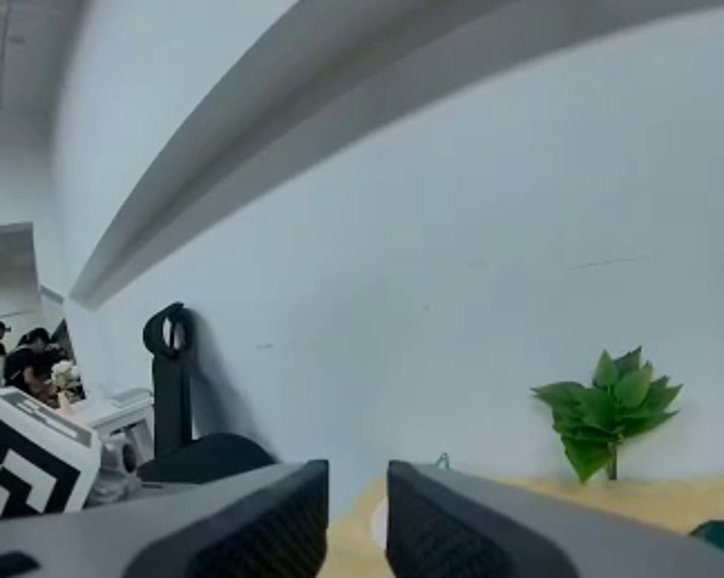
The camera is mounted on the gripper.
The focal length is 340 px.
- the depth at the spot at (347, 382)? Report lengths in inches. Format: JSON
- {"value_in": 26}
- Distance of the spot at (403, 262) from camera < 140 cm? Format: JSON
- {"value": true}
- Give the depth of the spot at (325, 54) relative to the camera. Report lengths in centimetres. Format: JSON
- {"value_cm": 52}
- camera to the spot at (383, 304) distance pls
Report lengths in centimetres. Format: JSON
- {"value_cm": 59}
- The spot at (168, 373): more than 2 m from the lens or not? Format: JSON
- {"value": false}
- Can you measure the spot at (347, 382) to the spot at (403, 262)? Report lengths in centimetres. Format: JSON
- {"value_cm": 28}
